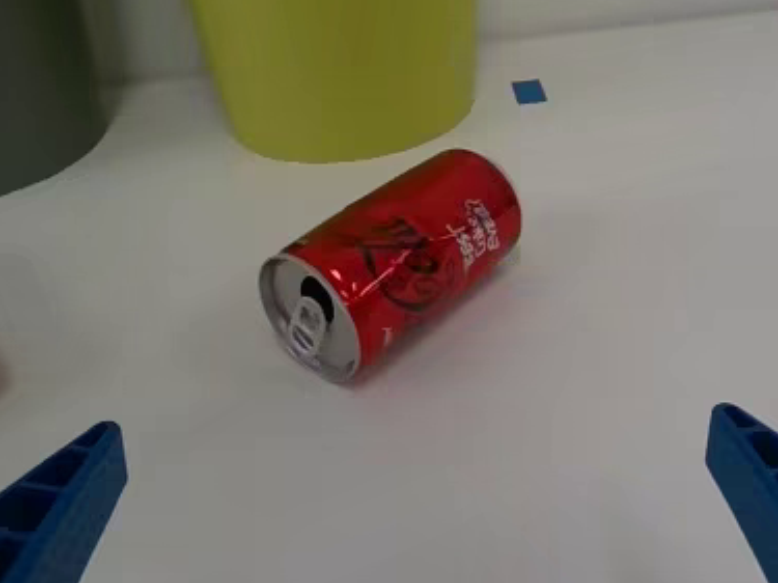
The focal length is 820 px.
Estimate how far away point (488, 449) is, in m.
0.273
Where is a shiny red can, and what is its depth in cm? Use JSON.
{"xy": [357, 285], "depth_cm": 28.3}
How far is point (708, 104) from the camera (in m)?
0.490
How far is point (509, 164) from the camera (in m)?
0.445
